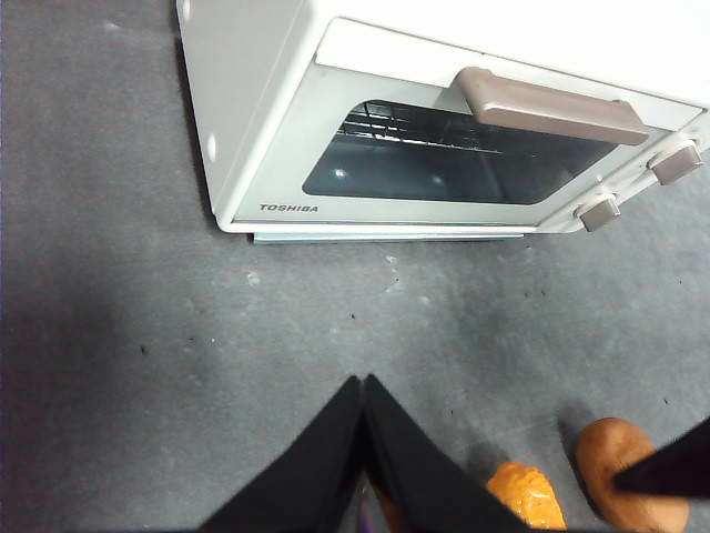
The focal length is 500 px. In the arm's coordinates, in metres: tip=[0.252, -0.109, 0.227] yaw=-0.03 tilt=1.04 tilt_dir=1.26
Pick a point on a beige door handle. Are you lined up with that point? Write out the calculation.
Beige door handle: pixel (499, 100)
Where the gripper would land if it went straight down: (206, 524)
Gap right in the picture ~ 0.072 m
Gap up in the picture ~ 0.157 m
Picture right, in the arm's axes = (cos(yaw), sin(yaw)) = (cos(-0.03), sin(-0.03)) = (1.000, -0.030)
Picture up, in the arm's axes = (-sin(yaw), cos(yaw)) = (0.030, 1.000)
Move = gap right * picture right + gap up * picture up = 0.072 * (1.000, -0.030) + 0.157 * (0.030, 1.000) = (0.077, 0.155) m
Target = tip + move = (0.252, -0.109) + (0.077, 0.155) = (0.329, 0.046) m
Distance to move = sqrt(0.077**2 + 0.155**2) = 0.173 m
Lined up (within 0.02 m)? 0.173 >= 0.02, so no
